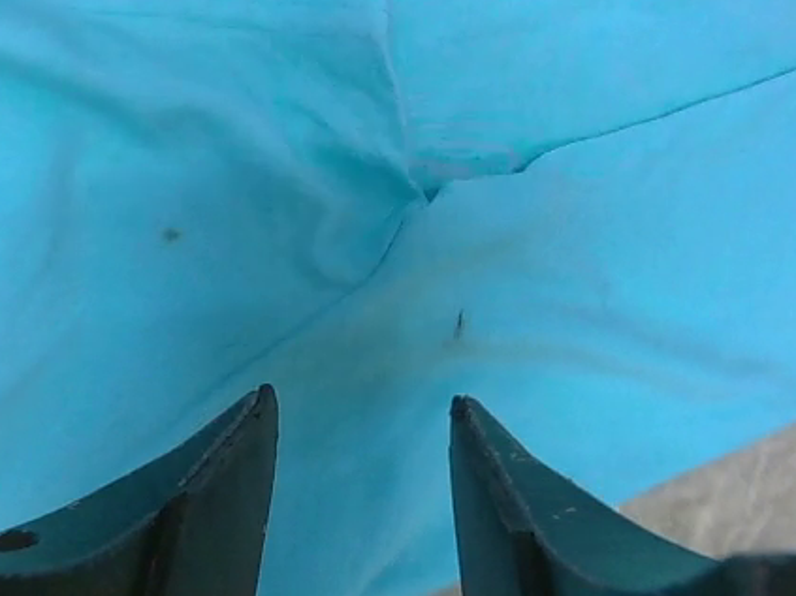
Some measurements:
fingertips to the turquoise cloth at (140, 134), forward component along the approach axis only (centimetres)? Roughly is fine. Say it as you would aloud.
Six centimetres

Which direction and how far sideways to align the fingertips with the turquoise cloth at (140, 134) (centimetres)? Roughly is fine. Say it as you would aloud.
Left by five centimetres

